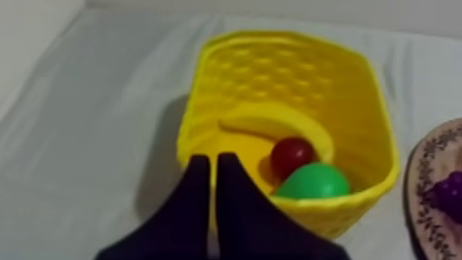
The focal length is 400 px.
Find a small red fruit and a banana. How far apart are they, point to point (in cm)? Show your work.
Small red fruit: pixel (291, 154), depth: about 38.4 cm
Banana: pixel (270, 121), depth: about 45.6 cm
Difference across the image: about 2.7 cm
Depth difference = 45.6 - 38.4 = 7.2 cm
Distance = sqrt(difference across the image^2 + depth difference^2) = sqrt(2.7^2 + 7.2^2) = 7.7 cm
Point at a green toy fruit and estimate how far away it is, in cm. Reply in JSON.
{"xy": [312, 183], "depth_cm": 32.8}
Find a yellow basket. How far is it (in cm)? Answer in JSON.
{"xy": [367, 101], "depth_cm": 38.0}
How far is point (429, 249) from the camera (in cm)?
31.4
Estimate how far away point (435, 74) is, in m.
0.551
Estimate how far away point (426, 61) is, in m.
0.582
